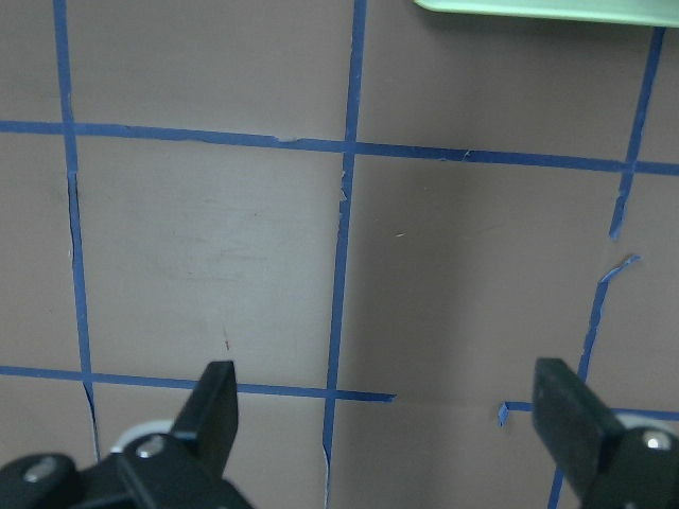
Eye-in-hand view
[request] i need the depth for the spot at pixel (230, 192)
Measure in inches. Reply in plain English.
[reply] In camera coordinates, the spot at pixel (230, 192) has a depth of 16.9 in.
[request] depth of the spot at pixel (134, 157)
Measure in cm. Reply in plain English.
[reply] The spot at pixel (134, 157) appears at a camera distance of 42.3 cm.
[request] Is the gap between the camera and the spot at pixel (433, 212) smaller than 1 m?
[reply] yep
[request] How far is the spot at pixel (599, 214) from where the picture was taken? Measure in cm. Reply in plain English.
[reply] The spot at pixel (599, 214) lies at roughly 43.3 cm from the camera.
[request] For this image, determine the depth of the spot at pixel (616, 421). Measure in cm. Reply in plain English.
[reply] The spot at pixel (616, 421) has a depth from the camera of 11.0 cm.
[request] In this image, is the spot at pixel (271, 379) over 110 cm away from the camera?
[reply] nope
